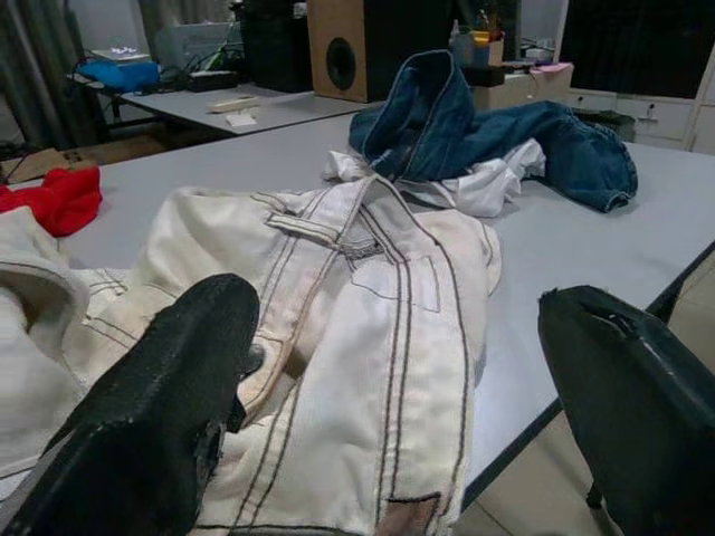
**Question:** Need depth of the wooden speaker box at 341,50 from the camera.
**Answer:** 42.7 in

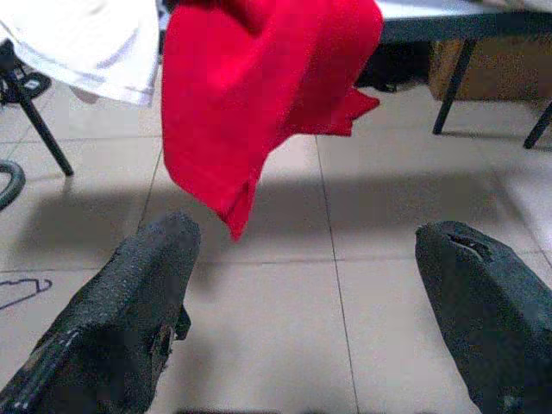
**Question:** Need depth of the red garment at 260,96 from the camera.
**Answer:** 8.8 in

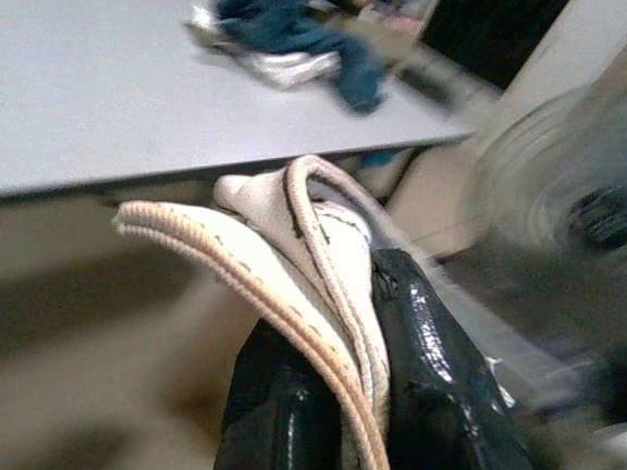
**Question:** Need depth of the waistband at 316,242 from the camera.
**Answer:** 2.8 in

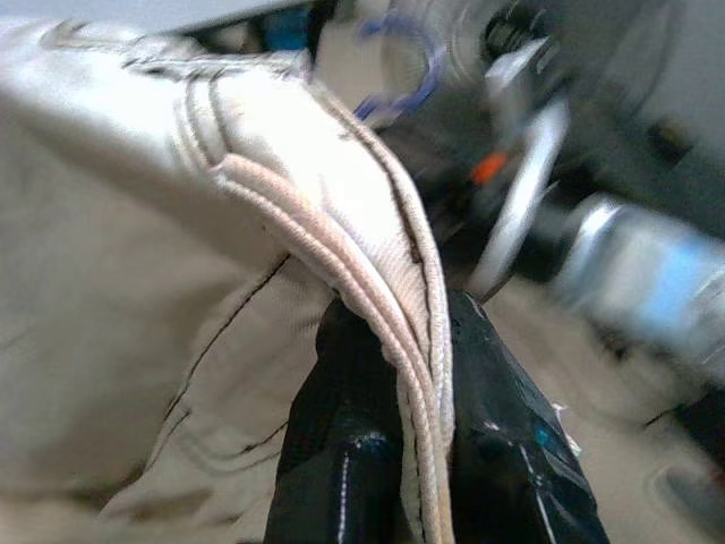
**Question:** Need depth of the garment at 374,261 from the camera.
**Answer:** 2.5 in

